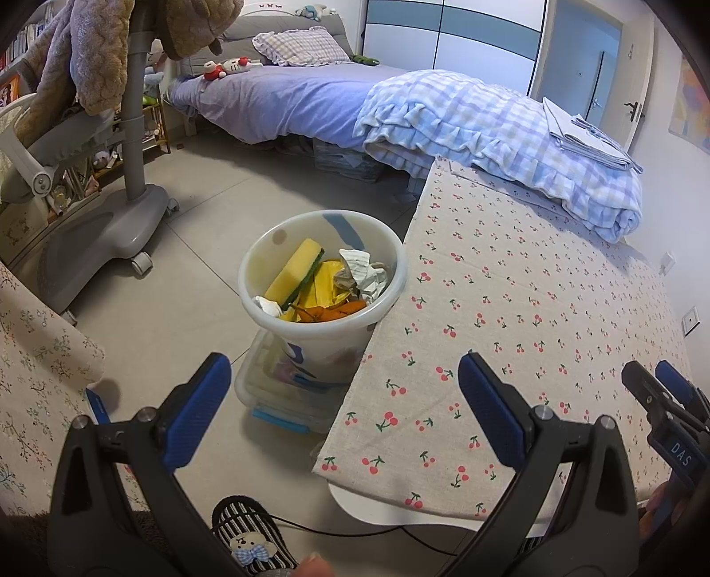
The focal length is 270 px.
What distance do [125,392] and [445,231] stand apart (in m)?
0.706

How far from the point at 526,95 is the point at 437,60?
857 mm

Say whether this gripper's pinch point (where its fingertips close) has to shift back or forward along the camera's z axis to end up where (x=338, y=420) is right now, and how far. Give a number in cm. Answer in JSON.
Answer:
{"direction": "forward", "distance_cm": 5.3}

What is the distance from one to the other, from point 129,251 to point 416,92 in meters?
0.853

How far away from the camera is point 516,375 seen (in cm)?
21.5

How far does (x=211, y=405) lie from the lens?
82 millimetres

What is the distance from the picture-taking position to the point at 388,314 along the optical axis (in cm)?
25.3

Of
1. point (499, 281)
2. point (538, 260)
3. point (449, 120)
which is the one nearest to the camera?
point (499, 281)

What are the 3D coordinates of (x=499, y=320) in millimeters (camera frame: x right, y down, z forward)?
(168, 45, 259)

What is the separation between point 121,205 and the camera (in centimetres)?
67.8

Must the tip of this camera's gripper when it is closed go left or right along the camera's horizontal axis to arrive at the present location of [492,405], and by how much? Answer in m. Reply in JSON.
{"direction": "right", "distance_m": 0.050}

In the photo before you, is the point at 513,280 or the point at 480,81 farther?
the point at 480,81

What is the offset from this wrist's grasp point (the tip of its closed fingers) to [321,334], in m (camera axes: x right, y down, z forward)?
(-0.020, 0.014, 0.105)

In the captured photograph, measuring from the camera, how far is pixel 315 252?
342 mm

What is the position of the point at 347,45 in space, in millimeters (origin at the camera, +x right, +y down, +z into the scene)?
(26, -2018, 1721)

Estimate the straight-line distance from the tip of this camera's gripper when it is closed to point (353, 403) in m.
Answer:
0.089

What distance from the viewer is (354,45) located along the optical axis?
1.983 meters

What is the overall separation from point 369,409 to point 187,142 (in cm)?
176.3

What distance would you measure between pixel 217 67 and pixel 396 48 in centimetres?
193.8

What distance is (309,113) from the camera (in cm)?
74.1

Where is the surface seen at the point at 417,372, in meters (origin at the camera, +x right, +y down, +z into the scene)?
(0.062, 0.079, 0.216)

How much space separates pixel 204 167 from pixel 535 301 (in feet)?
4.301

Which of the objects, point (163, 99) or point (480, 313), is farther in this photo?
point (163, 99)

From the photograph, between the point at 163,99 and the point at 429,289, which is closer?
the point at 429,289

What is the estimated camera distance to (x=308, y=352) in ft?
0.934

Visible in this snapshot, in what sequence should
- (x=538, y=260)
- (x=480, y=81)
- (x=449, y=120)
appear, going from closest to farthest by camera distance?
1. (x=538, y=260)
2. (x=449, y=120)
3. (x=480, y=81)

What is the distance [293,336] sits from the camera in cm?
23.8
